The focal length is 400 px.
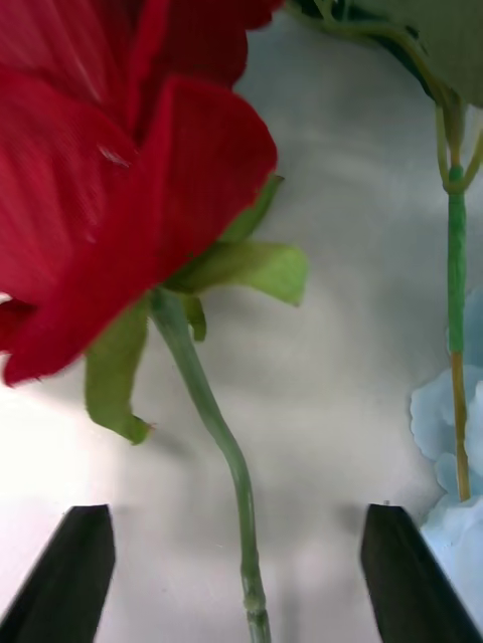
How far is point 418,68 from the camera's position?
117 millimetres

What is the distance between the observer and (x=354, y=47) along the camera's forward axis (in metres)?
0.12

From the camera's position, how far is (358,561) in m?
0.12

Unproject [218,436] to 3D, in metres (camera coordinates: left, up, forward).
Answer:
(0.006, -0.035, 0.118)

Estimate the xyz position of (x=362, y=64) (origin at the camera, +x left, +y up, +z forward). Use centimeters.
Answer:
(-3.7, 7.7, 11.6)

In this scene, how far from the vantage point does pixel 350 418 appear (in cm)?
12.1

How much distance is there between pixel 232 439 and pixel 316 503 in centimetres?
3.3

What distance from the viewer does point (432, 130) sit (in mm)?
118

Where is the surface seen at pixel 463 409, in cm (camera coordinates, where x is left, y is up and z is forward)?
(-6.9, -2.7, 12.0)

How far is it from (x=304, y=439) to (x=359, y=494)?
25mm

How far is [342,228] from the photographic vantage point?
0.386 ft

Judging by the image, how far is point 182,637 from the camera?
12.0cm

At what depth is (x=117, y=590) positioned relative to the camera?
0.389ft

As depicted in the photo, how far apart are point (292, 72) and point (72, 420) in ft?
0.40

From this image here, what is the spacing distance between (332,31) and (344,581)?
0.17 meters

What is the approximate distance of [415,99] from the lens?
0.12m

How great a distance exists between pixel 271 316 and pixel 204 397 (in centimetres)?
3.1

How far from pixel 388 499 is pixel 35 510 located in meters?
0.11
